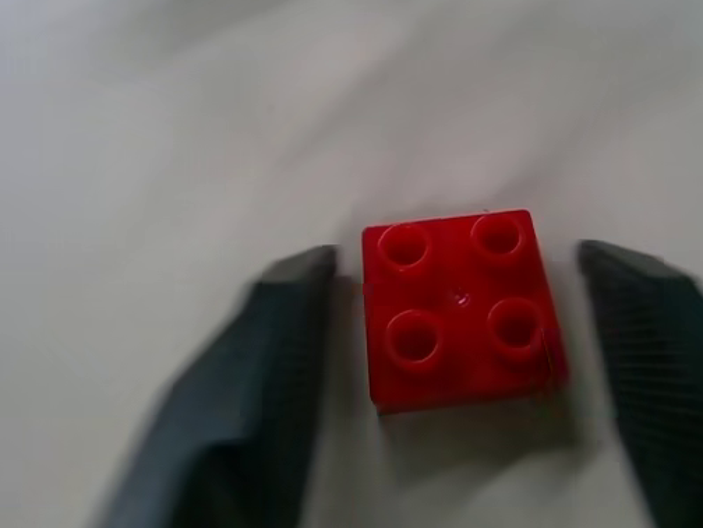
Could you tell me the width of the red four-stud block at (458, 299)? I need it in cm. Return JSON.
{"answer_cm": 3.1}

